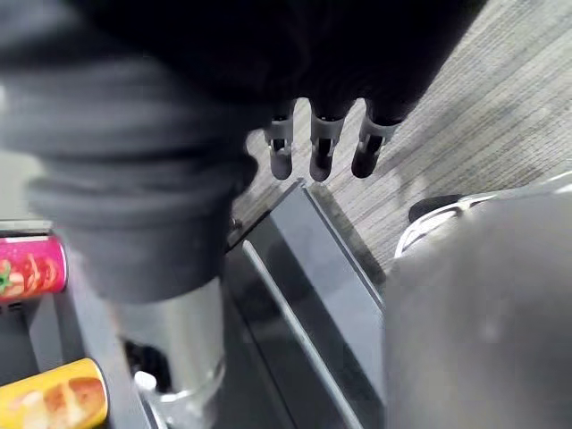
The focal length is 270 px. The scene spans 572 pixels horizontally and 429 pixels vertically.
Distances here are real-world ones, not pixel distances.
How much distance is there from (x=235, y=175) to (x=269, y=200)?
0.674 meters

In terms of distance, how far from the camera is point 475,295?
0.455 feet

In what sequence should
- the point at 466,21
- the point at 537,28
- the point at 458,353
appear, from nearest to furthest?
1. the point at 466,21
2. the point at 458,353
3. the point at 537,28

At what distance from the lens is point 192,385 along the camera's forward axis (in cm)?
8.6

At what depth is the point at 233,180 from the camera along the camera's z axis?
63mm

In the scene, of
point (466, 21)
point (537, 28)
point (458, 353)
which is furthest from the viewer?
point (537, 28)

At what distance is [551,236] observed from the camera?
0.423 ft

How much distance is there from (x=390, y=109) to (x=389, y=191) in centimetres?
52.2

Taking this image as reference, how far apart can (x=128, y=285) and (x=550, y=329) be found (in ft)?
0.522

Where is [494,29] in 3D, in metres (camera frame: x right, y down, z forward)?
(0.392, -0.354, 0.484)

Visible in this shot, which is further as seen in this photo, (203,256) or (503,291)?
(503,291)

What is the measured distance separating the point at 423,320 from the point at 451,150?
49.1cm

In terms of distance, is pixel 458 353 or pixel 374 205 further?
pixel 374 205

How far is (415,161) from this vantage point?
0.553 m

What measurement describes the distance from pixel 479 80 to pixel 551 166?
0.198m

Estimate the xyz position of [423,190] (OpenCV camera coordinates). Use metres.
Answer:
(0.292, -0.068, 0.549)

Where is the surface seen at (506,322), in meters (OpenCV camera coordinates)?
(0.103, 0.045, 0.122)

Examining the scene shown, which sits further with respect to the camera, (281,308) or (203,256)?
(281,308)

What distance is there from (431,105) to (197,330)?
2.032ft

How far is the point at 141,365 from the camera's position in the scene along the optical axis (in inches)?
3.19

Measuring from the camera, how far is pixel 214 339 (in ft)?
0.279

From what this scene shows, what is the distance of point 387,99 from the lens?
0.301 ft

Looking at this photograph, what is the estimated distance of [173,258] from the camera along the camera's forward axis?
0.066 meters
